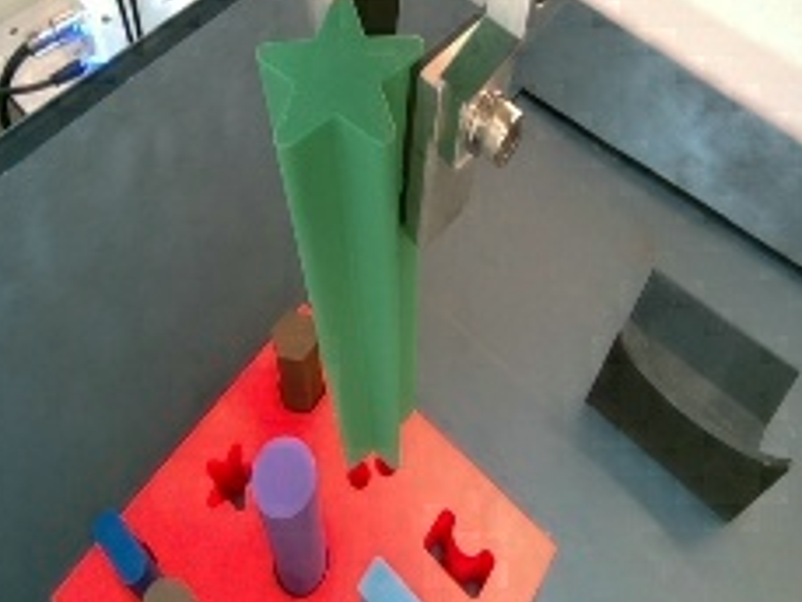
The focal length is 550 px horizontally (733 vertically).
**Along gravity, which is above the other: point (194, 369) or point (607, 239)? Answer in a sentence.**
The one that's higher is point (194, 369).

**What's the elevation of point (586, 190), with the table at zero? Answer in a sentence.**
Point (586, 190) is 0.000 m above the table.

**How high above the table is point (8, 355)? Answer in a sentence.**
Relative to the table, the height of point (8, 355) is 0.104 m.

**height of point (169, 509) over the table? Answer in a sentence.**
Measured up from the table, point (169, 509) is at 0.050 m.

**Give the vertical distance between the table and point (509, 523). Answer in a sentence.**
Point (509, 523) is 0.050 m above the table.

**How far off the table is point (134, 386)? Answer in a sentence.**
Relative to the table, the height of point (134, 386) is 0.056 m.

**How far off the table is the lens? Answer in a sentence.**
The camera is 0.410 m above the table.

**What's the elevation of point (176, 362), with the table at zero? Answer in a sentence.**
Relative to the table, the height of point (176, 362) is 0.049 m.

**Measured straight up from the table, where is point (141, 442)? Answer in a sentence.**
Relative to the table, the height of point (141, 442) is 0.034 m.

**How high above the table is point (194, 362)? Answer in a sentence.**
Measured up from the table, point (194, 362) is at 0.043 m.

